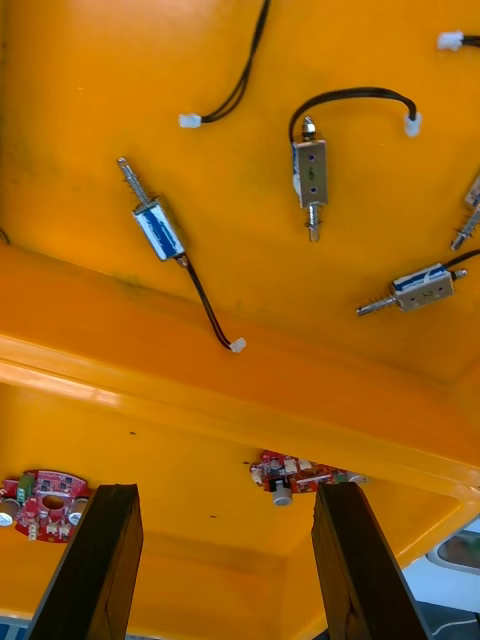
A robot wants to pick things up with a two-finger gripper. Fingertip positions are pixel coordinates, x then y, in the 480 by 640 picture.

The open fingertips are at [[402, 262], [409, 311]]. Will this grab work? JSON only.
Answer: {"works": true}

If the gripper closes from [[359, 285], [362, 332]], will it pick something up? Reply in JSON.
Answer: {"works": false, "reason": "blocked"}

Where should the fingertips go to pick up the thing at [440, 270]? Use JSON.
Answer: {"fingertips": [[389, 265], [406, 314]]}

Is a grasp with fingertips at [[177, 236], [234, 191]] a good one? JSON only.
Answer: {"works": false, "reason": "finger_hits_object"}

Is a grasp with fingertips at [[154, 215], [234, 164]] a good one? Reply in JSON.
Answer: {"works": false, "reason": "finger_hits_object"}

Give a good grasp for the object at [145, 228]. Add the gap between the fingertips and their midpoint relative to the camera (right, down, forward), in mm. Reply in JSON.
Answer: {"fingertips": [[127, 232], [191, 202]], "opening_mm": 38, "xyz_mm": [-37, -48, 204]}

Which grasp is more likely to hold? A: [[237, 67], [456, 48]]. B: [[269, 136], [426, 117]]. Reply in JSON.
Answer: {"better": "B", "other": "slips"}

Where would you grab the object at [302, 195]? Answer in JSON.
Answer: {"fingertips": [[258, 117], [354, 180]]}

